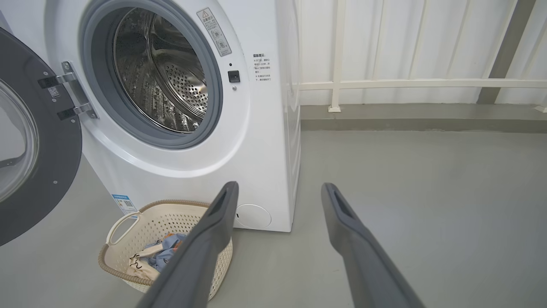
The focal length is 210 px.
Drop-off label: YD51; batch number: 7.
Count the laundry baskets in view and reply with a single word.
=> One
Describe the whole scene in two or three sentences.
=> A white front-loading washing machine stands on a smooth grey floor with its round door swung open, showing an empty-looking metal drum. A beige basket with some cloth items in it sits in front of the machine. Two dark gripper fingers reach in from the bottom, and a white railing runs along a pale wall in the background.
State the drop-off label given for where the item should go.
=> The drop-off label is YD51.
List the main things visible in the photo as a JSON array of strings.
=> ["washing machine", "basket", "cloth items", "railing", "wall", "floor", "gripper fingers"]
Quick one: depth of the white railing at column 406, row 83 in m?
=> 1.076
